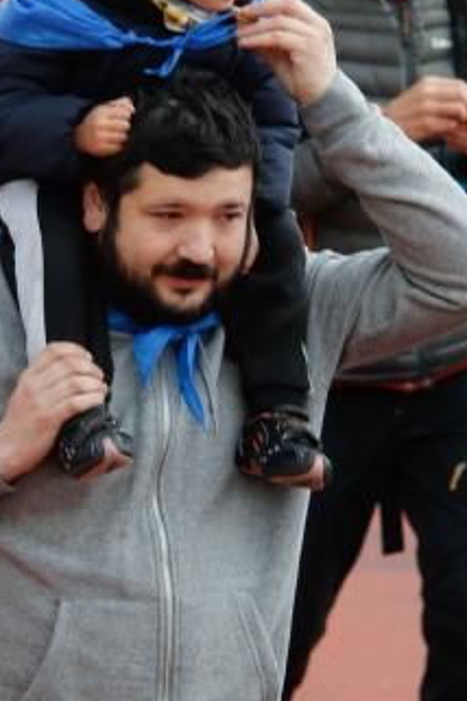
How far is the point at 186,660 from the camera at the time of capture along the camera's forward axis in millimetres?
9704

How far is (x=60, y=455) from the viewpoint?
9.50 meters

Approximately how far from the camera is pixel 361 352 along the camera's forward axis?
34.5 ft

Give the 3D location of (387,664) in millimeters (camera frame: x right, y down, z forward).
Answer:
(433, 884, 19818)

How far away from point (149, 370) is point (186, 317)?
0.09m

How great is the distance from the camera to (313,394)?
10228 millimetres

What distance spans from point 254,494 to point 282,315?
0.27 metres

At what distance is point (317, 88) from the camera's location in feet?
31.9

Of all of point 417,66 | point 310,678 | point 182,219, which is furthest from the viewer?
point 310,678

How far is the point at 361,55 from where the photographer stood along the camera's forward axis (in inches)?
562

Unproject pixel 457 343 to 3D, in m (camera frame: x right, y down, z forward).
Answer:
(0.46, -0.01, 14.40)

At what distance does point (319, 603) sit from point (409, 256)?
4.67 metres

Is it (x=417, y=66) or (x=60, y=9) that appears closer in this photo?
(x=60, y=9)

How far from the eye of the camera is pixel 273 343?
1004 cm

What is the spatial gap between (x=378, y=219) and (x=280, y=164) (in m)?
0.16

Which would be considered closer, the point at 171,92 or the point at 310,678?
the point at 171,92

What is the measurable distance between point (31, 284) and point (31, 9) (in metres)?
0.38

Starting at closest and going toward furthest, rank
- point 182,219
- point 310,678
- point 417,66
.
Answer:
point 182,219, point 417,66, point 310,678

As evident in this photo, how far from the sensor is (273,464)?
32.1 ft

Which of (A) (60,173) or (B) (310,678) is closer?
(A) (60,173)

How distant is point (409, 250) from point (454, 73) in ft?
14.6

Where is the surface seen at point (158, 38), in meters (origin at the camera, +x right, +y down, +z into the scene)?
(-0.10, -0.43, 9.67)

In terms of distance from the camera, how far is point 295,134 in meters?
10.1
